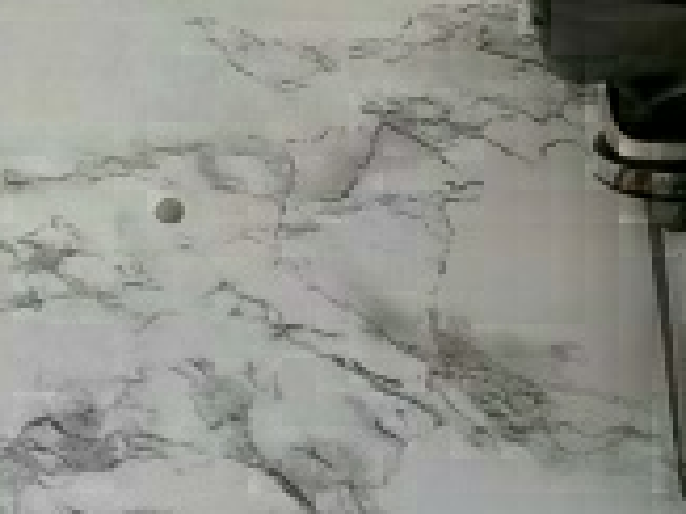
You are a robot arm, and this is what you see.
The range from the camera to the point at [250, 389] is 271 millimetres.
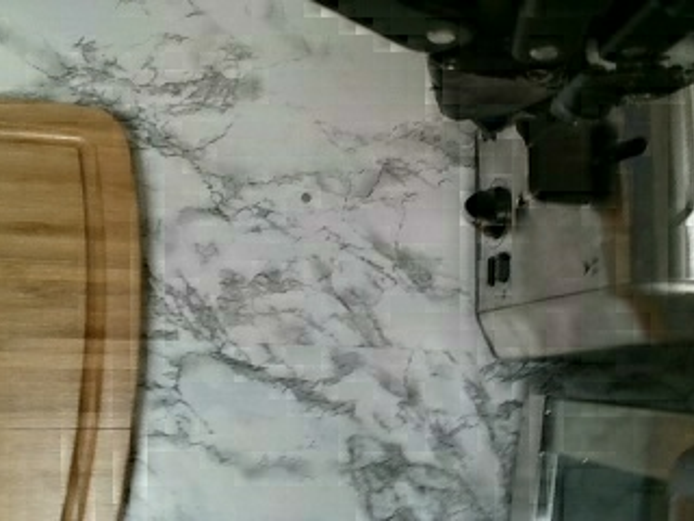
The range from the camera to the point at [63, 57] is 388 millimetres.
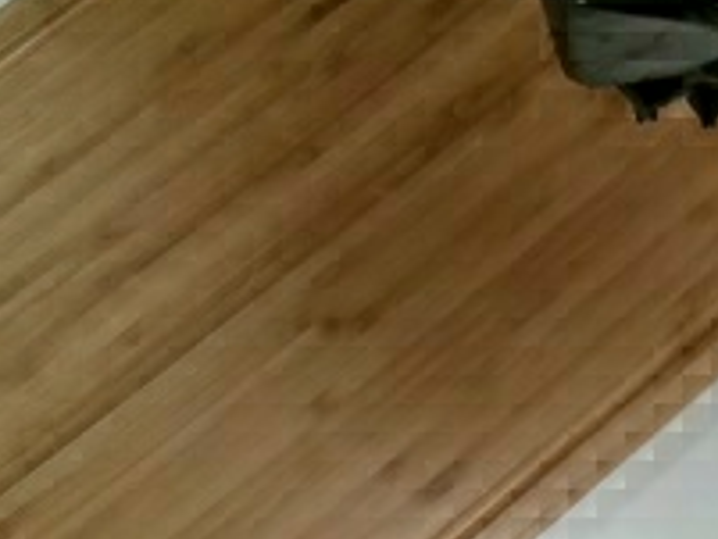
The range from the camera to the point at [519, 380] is 407 millimetres.
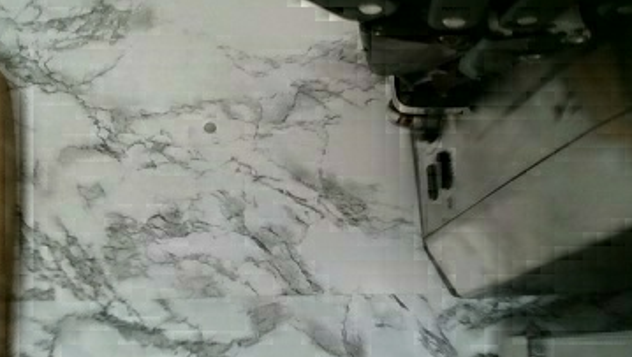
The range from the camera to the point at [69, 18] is 295 millimetres.
